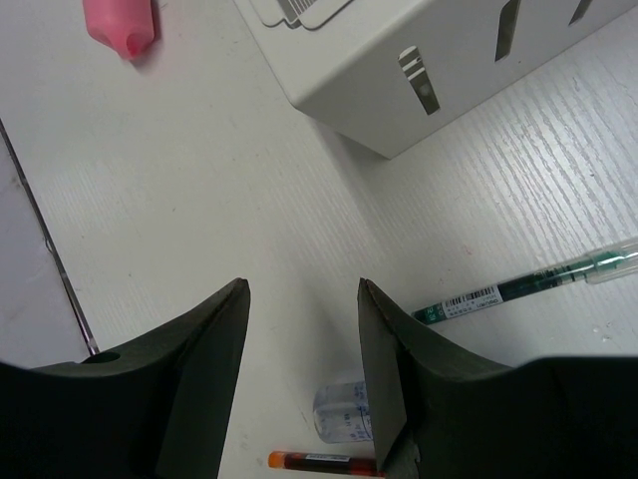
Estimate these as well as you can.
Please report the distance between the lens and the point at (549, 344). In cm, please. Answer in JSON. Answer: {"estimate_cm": 19.9}
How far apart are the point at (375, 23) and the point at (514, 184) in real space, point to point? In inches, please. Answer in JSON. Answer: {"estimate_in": 5.4}
